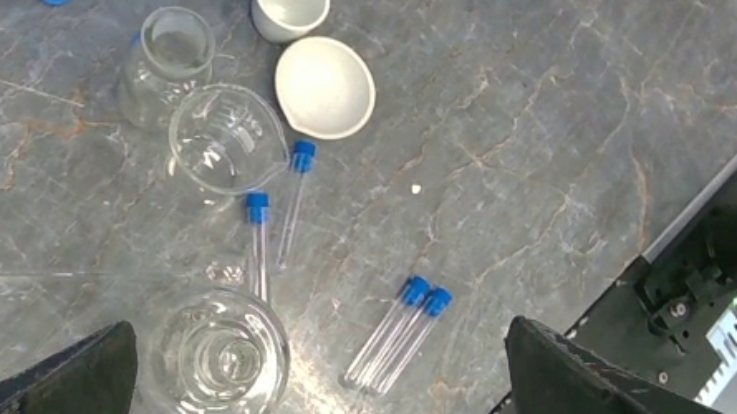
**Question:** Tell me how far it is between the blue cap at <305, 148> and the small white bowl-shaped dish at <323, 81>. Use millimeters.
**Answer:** 44 mm

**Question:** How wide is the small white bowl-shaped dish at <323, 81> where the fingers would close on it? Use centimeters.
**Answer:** 6.3 cm

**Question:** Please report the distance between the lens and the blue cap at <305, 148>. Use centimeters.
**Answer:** 40.6 cm

